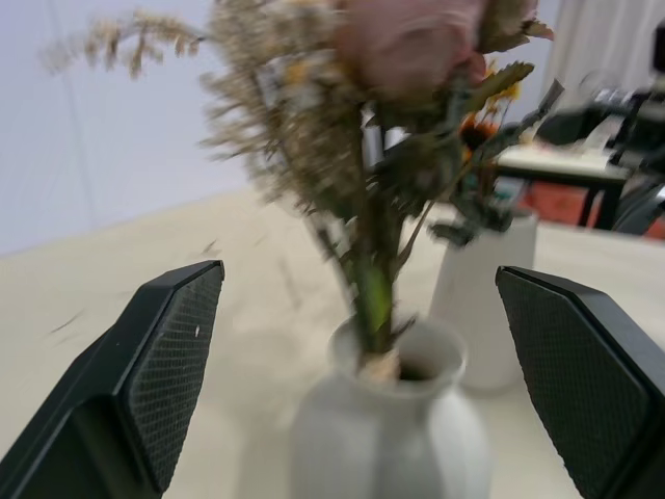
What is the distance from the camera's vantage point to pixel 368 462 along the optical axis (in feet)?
0.483

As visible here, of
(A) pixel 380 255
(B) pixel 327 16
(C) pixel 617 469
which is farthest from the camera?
(A) pixel 380 255

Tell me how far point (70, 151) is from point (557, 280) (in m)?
0.622

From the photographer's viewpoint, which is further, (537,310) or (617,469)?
(537,310)

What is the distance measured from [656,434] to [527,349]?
33 mm

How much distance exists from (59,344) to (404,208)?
342mm

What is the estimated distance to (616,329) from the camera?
0.067 meters

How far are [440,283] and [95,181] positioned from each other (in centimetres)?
51.7

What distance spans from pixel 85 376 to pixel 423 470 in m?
0.125

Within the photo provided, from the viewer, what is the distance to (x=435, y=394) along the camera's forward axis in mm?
147

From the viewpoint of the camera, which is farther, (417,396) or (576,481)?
(417,396)

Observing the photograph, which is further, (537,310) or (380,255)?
(380,255)

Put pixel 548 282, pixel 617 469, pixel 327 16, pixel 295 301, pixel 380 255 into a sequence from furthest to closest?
pixel 295 301, pixel 380 255, pixel 327 16, pixel 548 282, pixel 617 469

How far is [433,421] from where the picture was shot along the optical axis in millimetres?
150

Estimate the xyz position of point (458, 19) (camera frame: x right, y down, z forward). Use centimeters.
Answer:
(3.4, -6.2, 10.8)

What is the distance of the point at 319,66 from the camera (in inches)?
4.65

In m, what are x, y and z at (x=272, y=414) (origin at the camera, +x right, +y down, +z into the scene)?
(-0.041, 0.112, 0.279)

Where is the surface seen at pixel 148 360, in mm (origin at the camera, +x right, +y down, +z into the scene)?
(-28, 17, 62)

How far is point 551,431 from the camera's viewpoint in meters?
0.079

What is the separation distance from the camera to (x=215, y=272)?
0.324 feet

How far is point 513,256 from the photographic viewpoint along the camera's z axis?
270 millimetres

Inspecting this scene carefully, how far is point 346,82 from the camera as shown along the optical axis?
11.7cm
